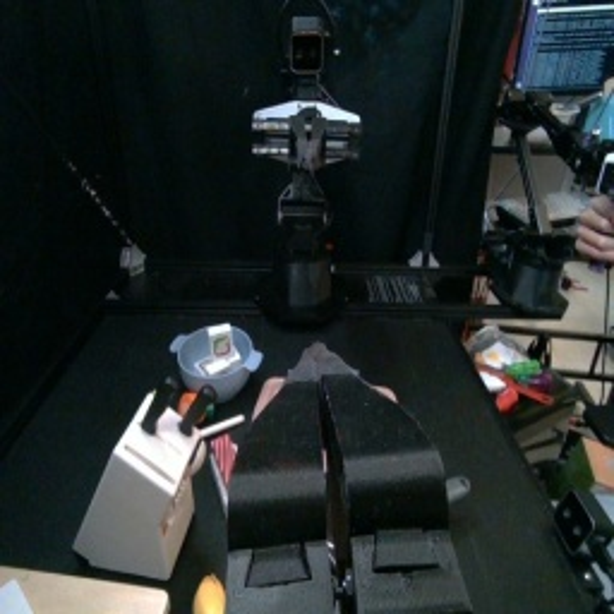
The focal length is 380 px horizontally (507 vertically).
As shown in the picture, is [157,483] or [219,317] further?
[219,317]

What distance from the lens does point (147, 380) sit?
2.043ft

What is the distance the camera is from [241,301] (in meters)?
0.796

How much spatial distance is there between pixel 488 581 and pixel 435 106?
0.668 metres

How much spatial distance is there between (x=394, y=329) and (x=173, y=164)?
56.2 cm

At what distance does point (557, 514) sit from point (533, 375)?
586 mm

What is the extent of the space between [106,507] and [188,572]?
4.02 inches

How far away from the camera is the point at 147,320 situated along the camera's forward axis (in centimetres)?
75.3

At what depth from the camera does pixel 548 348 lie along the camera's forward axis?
1.072 metres

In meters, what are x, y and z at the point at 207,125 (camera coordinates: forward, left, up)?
(0.824, 0.223, 0.306)

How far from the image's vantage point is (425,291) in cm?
86.9

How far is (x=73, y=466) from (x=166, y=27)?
64.5 centimetres

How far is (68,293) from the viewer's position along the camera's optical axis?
66.4cm

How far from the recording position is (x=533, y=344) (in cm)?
107.8

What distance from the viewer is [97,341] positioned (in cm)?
69.7

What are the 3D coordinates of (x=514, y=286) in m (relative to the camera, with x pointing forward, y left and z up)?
(0.819, -0.451, 0.040)

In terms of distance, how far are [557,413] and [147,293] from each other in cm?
103.1

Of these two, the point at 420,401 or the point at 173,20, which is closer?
the point at 420,401

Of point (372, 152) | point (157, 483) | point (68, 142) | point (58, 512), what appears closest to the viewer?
point (157, 483)

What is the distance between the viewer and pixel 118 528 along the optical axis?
1.230ft

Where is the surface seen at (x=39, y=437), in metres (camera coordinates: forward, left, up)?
(0.533, 0.385, -0.136)

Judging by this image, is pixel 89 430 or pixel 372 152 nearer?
pixel 89 430

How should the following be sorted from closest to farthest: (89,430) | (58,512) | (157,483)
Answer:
(157,483), (58,512), (89,430)
